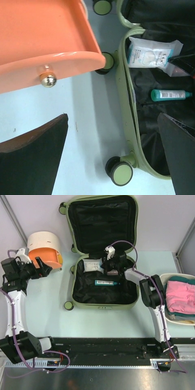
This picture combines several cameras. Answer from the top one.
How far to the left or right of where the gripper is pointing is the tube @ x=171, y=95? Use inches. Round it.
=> right 7 inches
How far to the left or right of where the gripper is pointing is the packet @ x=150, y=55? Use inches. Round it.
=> right 4 inches
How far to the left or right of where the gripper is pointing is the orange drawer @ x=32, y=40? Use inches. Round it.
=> left 5 inches
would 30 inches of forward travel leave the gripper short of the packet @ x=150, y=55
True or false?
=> false
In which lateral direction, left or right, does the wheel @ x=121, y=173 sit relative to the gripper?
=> right
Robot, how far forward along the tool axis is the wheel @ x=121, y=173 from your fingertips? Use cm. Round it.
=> ~2 centimetres
